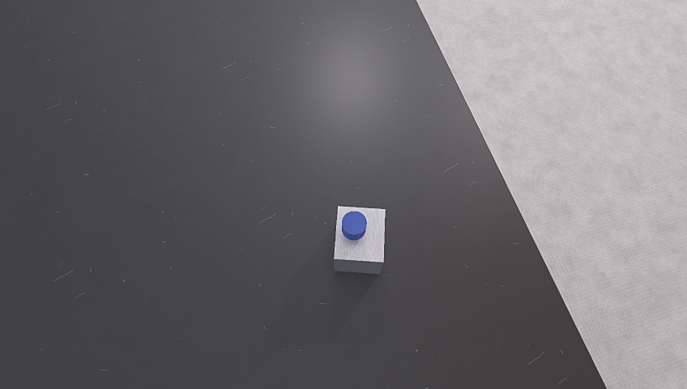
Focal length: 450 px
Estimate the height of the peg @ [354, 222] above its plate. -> 0.024 m.
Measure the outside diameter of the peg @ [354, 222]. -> 0.032 m.
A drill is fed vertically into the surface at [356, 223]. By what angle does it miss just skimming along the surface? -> 90 degrees.
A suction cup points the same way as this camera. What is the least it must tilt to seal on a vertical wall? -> 67 degrees.
